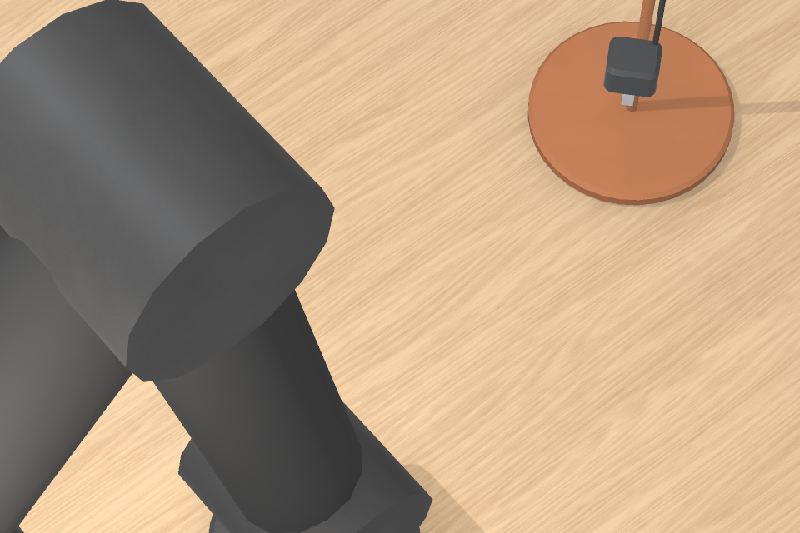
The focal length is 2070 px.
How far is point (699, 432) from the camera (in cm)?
141.4
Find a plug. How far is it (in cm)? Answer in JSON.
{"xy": [632, 67], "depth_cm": 109.1}
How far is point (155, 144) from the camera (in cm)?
79.0
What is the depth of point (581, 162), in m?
1.490
